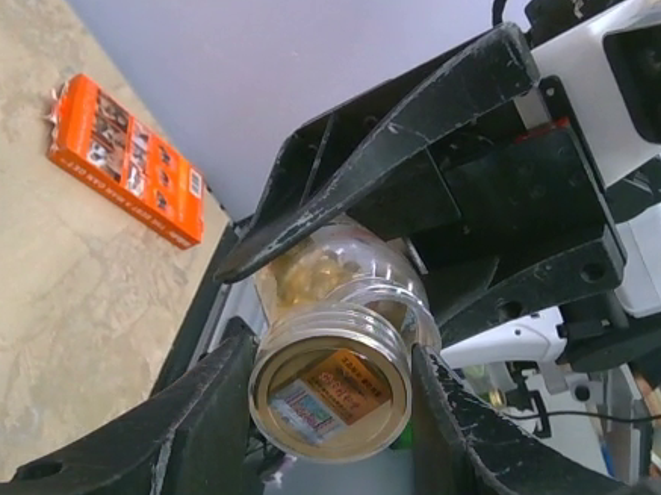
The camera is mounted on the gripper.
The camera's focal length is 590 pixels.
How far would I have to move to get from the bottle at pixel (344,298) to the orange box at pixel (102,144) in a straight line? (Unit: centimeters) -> 46.3 centimeters.
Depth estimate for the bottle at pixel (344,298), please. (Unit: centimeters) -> 15.5 centimeters.
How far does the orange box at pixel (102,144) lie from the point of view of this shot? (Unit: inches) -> 21.2 inches.
